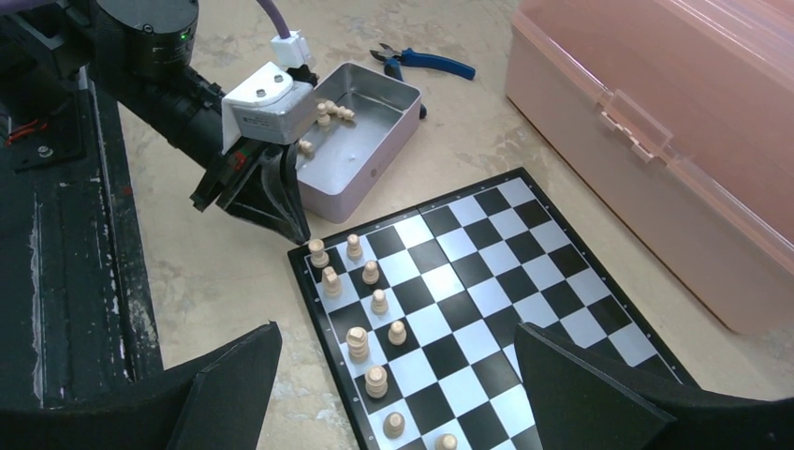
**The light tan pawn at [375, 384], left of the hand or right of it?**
left

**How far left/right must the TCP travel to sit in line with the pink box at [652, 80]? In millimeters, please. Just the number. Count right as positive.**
229

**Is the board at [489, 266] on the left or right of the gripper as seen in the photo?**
right

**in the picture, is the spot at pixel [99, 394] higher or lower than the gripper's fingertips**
lower

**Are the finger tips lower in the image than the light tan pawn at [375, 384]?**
no

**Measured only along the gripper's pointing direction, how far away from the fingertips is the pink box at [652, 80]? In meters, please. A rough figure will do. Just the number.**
0.27

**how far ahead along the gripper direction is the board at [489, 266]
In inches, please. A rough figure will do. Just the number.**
7

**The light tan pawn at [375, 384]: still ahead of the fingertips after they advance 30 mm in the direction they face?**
yes

